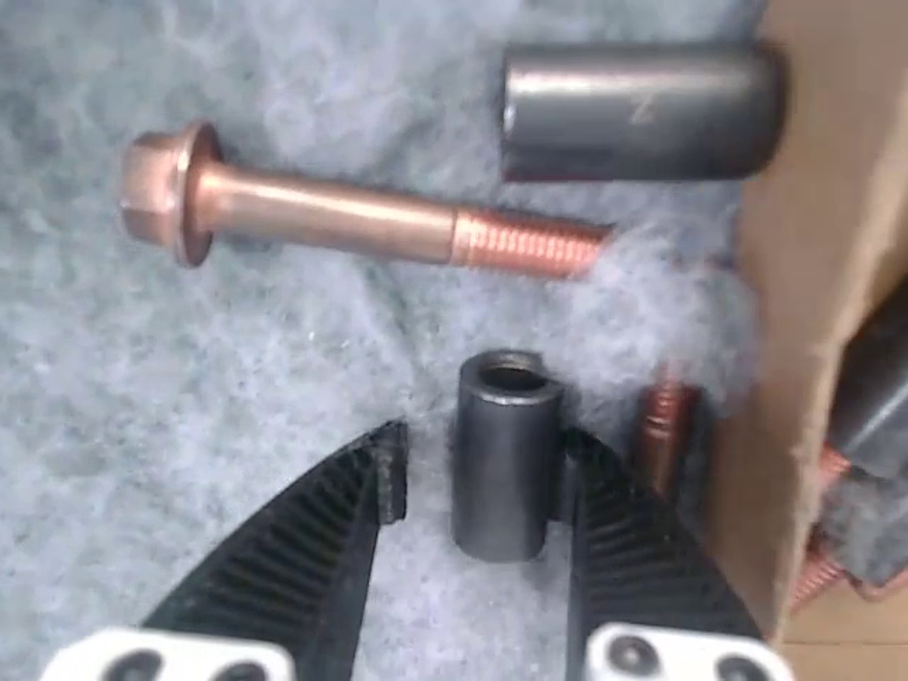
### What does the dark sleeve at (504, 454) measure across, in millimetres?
Roughly 21 millimetres

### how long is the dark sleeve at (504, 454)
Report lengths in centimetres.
Roughly 3.8 centimetres

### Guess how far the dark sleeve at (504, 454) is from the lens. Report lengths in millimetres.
Roughly 109 millimetres

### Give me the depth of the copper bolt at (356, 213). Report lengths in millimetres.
Roughly 97 millimetres

